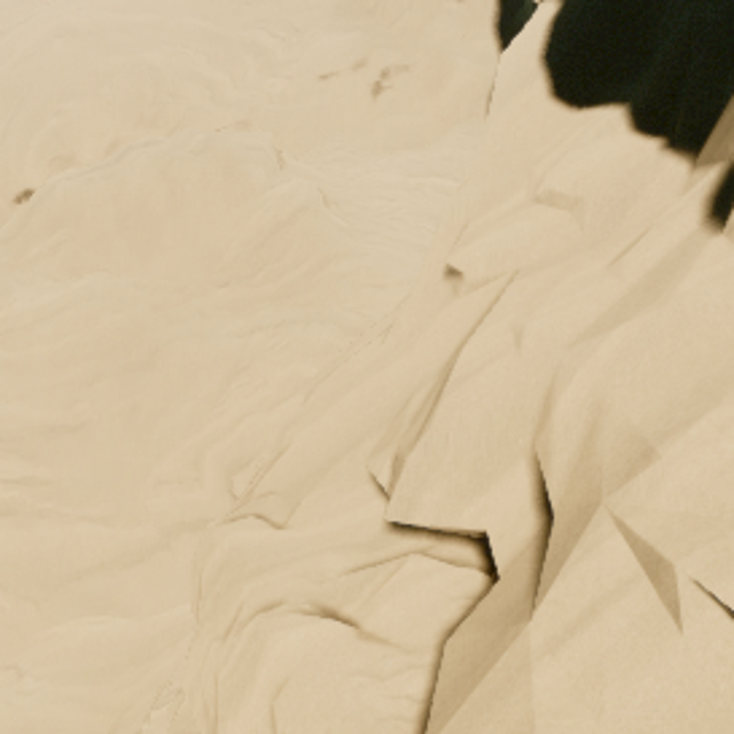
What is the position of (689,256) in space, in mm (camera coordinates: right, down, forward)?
(2454, -877, 6479)

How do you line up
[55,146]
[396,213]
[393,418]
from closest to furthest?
[393,418], [396,213], [55,146]

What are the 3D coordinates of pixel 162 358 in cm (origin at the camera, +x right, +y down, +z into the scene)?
(-528, -42, 2283)

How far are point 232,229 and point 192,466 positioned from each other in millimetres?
6593

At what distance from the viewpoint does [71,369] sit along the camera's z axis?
77.5ft

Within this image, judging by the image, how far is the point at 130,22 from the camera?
98.5 feet

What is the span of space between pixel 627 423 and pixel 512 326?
223 cm

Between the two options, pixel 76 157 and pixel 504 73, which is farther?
pixel 76 157

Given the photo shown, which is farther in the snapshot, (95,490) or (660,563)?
(95,490)

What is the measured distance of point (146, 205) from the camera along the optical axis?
81.9 feet

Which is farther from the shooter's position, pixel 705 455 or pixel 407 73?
pixel 407 73

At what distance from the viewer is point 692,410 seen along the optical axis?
5207 millimetres

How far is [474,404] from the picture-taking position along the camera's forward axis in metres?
7.15

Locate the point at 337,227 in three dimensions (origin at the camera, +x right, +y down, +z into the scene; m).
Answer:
(-0.80, -3.97, 23.30)

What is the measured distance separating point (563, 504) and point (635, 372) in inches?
39.3

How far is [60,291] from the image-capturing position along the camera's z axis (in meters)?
24.5

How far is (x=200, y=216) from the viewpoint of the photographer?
24761 mm

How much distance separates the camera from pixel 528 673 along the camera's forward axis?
521 cm

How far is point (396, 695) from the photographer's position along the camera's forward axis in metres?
6.56

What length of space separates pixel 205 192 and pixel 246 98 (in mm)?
8003

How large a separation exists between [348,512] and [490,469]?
2.19 m

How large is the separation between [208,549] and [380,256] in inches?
570

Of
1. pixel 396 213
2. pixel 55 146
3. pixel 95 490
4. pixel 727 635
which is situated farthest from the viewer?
pixel 55 146
